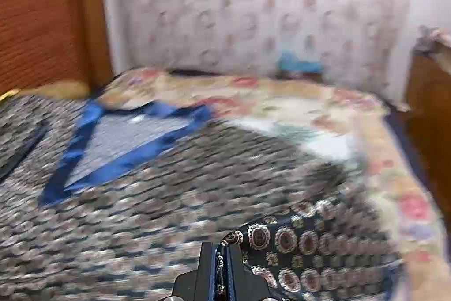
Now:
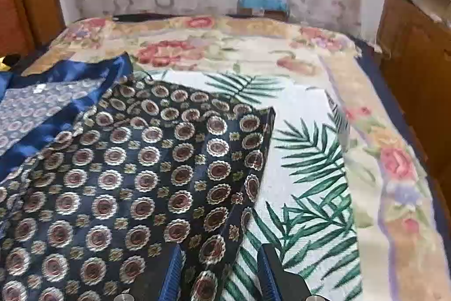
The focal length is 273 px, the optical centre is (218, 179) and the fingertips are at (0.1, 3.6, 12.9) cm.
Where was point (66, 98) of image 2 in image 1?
[161, 129]
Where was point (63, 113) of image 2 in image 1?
[161, 140]
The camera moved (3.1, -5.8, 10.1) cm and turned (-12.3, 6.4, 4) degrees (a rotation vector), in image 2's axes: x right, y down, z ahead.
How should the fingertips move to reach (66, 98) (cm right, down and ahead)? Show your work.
Same point in image 1: (161, 129)
Lens distortion: too large to triangulate
Depth by eye ≈ 24.2 cm
Right of the camera ≈ -15.8 cm
Down from the camera ≈ -8.4 cm
From the fingertips = (right, down, depth) - fingertips = (-15.8, -8.4, 24.2) - (0.1, 3.6, 12.9) = (-15.9, -12.0, 11.3) cm
Is that point where the fingertips would close? no
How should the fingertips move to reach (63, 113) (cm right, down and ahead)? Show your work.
Same point in image 1: (161, 140)
Lens distortion: too large to triangulate
Depth by eye ≈ 22.1 cm
Right of the camera ≈ -14.6 cm
Down from the camera ≈ -6.2 cm
From the fingertips = (right, down, depth) - fingertips = (-14.6, -6.2, 22.1) - (0.1, 3.6, 12.9) = (-14.7, -9.8, 9.2) cm
Is that point where the fingertips would close? no
